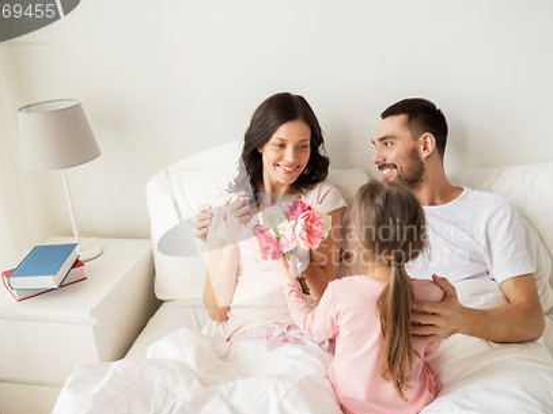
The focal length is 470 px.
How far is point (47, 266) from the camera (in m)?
1.707
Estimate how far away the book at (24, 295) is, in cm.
178.2
